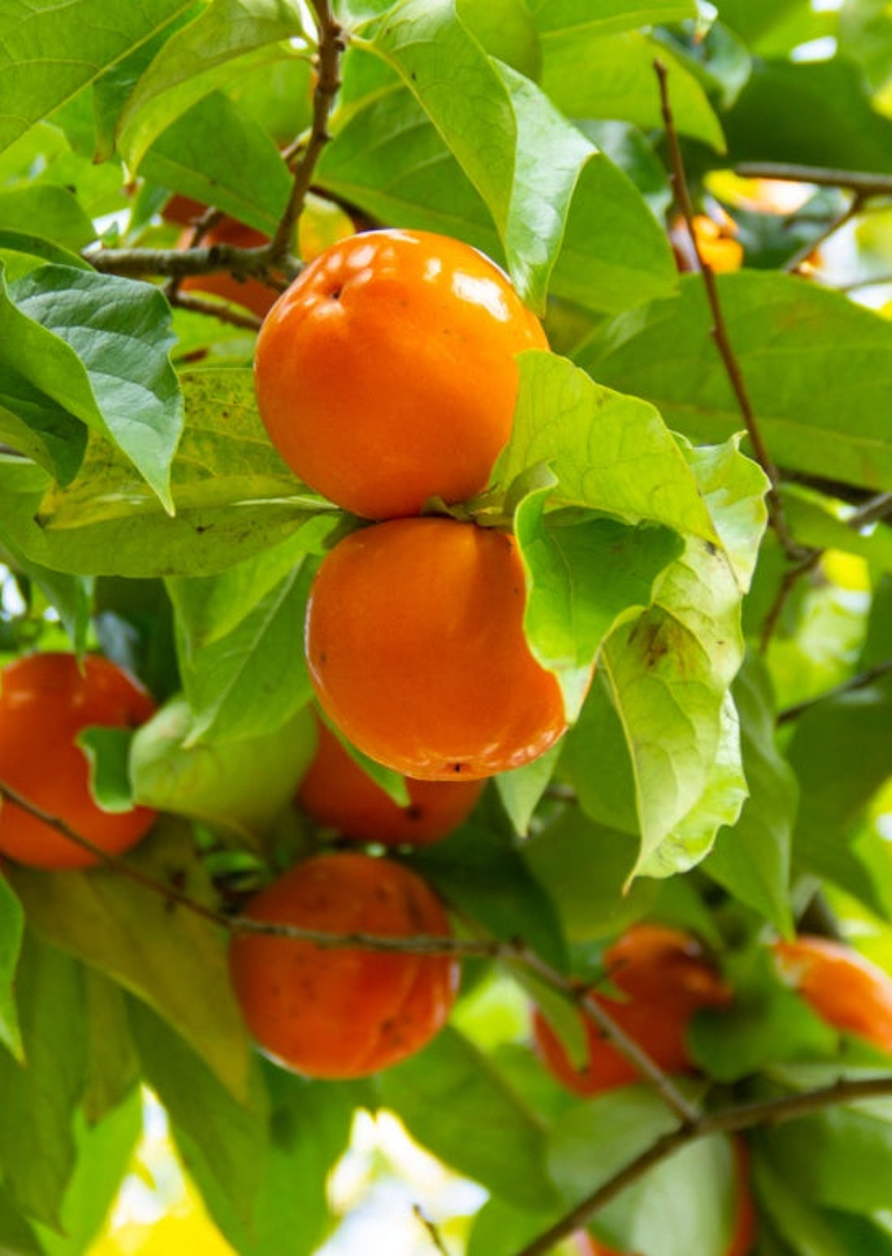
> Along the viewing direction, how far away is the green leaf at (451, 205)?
Measured from the camera, the green leaf at (451, 205) is 70.6 cm away.
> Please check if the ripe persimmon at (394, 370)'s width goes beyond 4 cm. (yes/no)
Yes
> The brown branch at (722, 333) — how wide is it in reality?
The estimated width of the brown branch at (722, 333) is 0.4 cm.
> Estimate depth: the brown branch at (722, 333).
The brown branch at (722, 333) sits 69.1 cm from the camera.
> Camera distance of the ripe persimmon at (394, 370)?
From where the picture was taken, the ripe persimmon at (394, 370) is about 55.4 cm away.
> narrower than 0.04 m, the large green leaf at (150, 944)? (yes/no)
No
